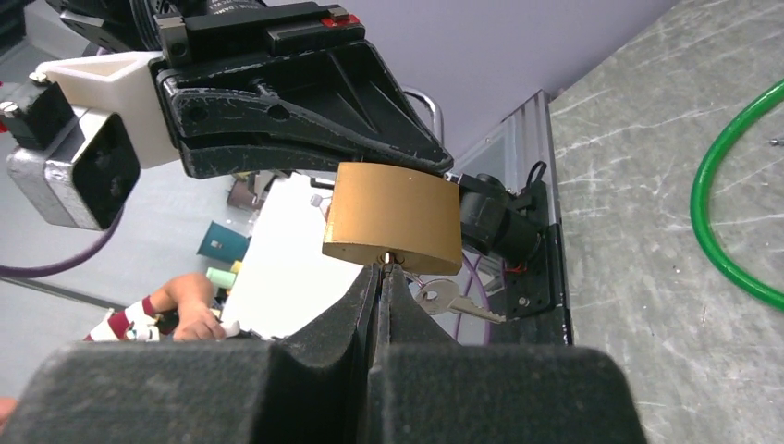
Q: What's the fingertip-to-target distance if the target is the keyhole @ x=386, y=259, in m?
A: about 0.007 metres
